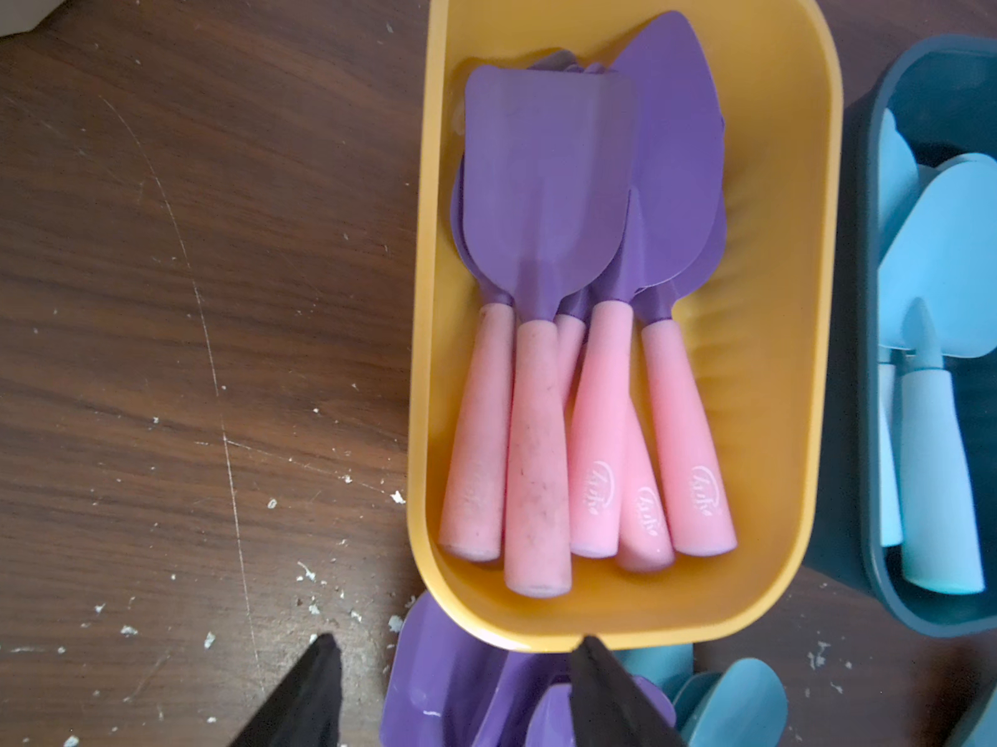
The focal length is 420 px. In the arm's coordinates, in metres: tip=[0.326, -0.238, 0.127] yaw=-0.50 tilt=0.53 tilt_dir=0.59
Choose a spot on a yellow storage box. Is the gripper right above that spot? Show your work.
Yellow storage box: pixel (422, 323)
Spot straight below the gripper: (416, 555)
Error right in the image ≈ 0.002 m
Error up in the image ≈ 0.072 m
Image right, in the arm's axes = (cos(yaw), sin(yaw)) = (cos(-0.50), sin(-0.50)) = (0.878, -0.479)
Image up, in the arm's axes = (-sin(yaw), cos(yaw)) = (0.479, 0.878)
Move = error right * image right + error up * image up = 0.002 * (0.878, -0.479) + 0.072 * (0.479, 0.878) = (0.036, 0.062) m
Goal = tip + move = (0.326, -0.238) + (0.036, 0.062) = (0.362, -0.176) m
Length of the move = sqrt(0.036^2 + 0.062^2) = 0.072 m
Lined up (within 0.02 m)? 0.072 >= 0.02, so no
